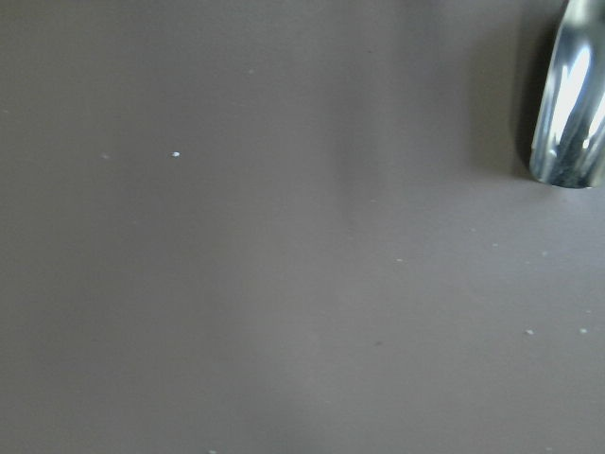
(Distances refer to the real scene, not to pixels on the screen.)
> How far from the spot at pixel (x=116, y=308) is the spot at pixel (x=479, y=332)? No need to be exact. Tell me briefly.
Just about 0.24 metres.
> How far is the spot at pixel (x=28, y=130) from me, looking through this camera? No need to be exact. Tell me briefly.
The depth is 0.27 metres.
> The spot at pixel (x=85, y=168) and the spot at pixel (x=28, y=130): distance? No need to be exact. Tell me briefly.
That's roughly 0.04 metres.
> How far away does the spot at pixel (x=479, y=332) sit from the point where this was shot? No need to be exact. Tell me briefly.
Its depth is about 0.30 metres.
